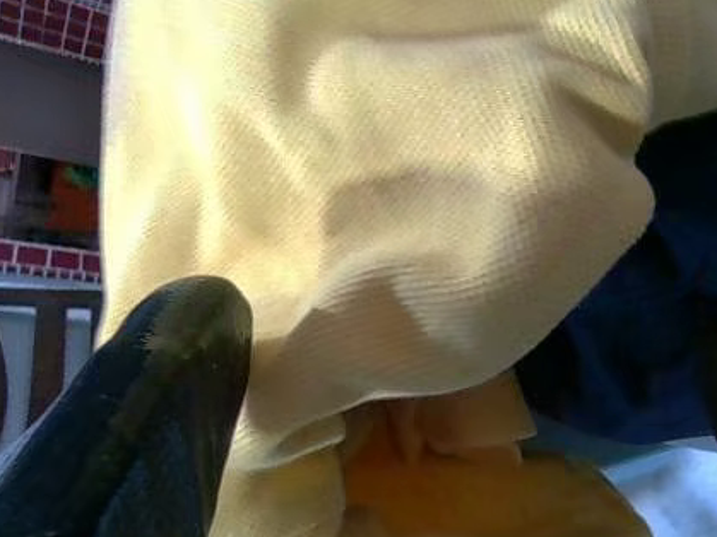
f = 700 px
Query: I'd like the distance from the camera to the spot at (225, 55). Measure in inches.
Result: The distance from the camera to the spot at (225, 55) is 4.5 in.
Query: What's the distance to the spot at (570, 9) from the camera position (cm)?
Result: The camera is separated from the spot at (570, 9) by 8.3 cm.
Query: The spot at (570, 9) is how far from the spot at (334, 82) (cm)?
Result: The distance from the spot at (334, 82) to the spot at (570, 9) is 3.5 cm.
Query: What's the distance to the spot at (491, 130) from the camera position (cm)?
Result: The estimated depth of the spot at (491, 130) from the camera is 8.1 cm.
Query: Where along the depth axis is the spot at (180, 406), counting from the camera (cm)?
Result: The distance between the lens and the spot at (180, 406) is 7.7 cm.
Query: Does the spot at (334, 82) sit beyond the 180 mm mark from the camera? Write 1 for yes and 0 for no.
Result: 0
